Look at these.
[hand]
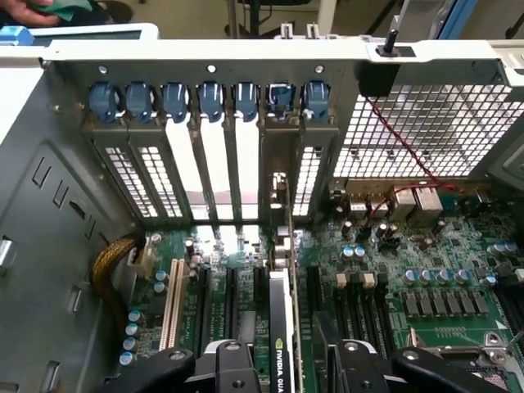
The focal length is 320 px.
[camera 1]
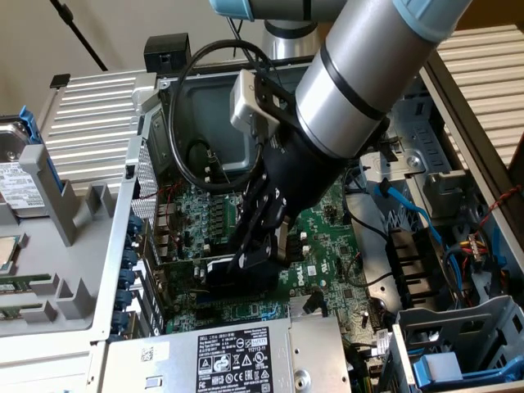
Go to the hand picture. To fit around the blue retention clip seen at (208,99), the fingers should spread 14 mm.
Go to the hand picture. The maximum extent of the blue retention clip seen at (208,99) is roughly 23 mm.
